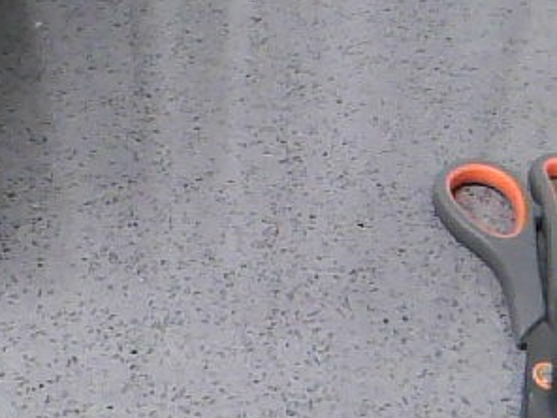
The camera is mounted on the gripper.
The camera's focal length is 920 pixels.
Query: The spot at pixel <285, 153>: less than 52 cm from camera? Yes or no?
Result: yes
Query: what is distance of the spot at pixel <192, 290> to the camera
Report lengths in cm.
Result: approx. 35.9 cm
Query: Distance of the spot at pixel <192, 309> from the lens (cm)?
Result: approx. 35.2 cm
